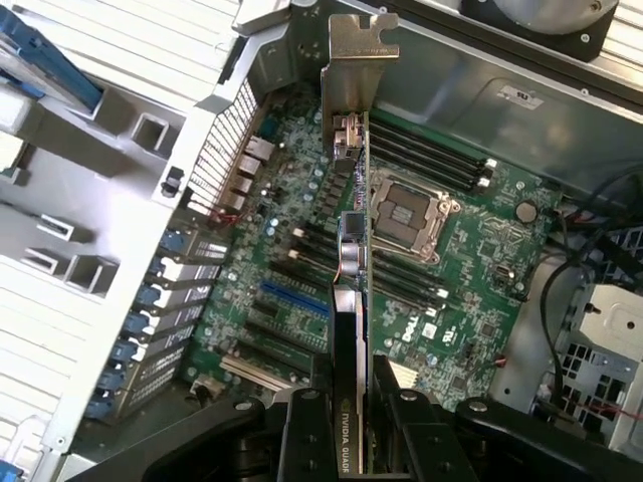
**Question:** Estimate depth: the surface at (23, 413). A rough figure will do.
**Answer:** 396 mm

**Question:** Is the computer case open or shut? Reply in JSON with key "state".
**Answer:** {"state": "open"}

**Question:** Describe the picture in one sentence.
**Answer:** A black gripper holds a graphics card on edge above a green motherboard inside a metal computer case.

**Question:** Can you tell how far the gpu located at (355, 261) is from the camera? A rough figure will do.
**Answer:** 159 mm

**Question:** Is the surface at (558, 272) or is the surface at (55, 194) the farther one from the camera?
**Answer:** the surface at (55, 194)

**Question:** Let me know the depth of the CPU socket located at (408, 216). A rough figure will do.
**Answer:** 390 mm

